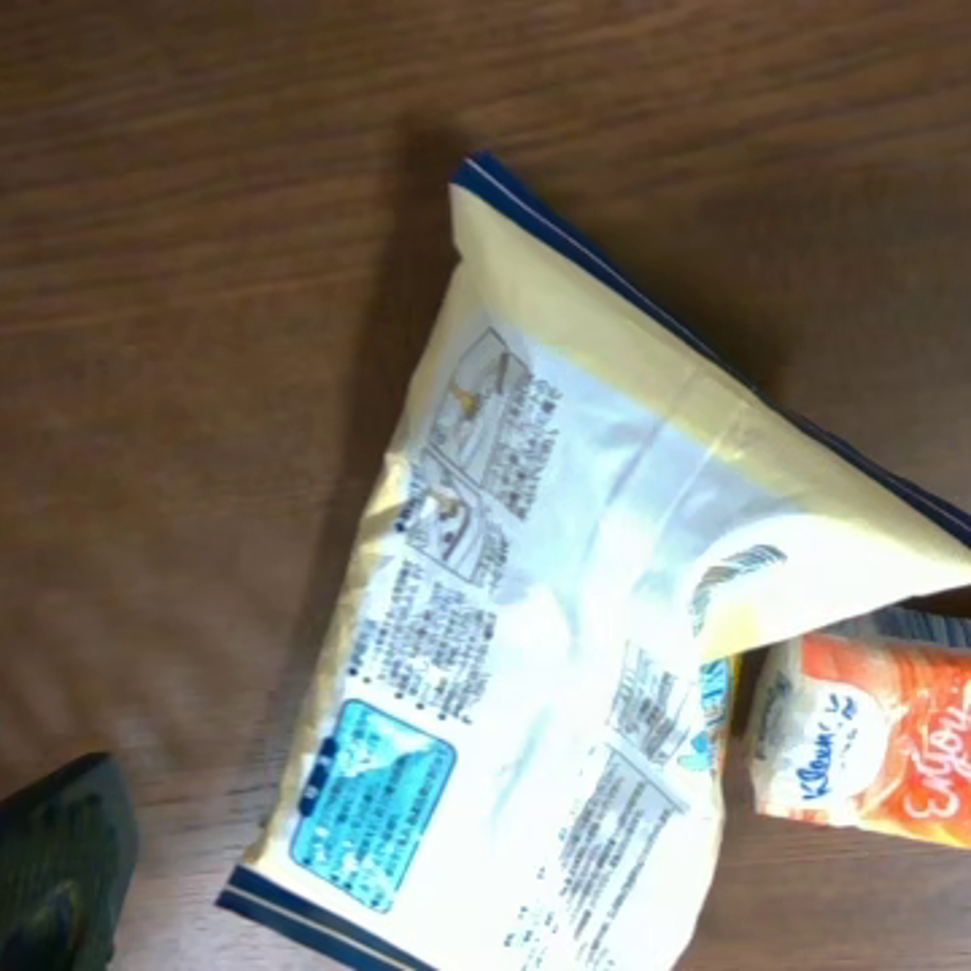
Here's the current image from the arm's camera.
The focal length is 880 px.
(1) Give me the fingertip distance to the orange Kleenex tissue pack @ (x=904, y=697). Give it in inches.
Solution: 5.4 in
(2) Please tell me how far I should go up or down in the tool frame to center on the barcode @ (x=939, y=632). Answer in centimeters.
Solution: down 5.3 cm
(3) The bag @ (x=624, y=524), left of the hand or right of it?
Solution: right
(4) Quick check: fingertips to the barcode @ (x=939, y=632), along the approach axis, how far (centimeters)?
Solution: 10.5 cm
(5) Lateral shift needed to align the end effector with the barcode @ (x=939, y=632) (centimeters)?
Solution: right 9.1 cm
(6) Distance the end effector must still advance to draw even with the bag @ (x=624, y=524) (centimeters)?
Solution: 7.7 cm
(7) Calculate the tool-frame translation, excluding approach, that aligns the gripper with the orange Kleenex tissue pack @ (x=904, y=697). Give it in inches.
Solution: right 3.2 in, down 2.5 in
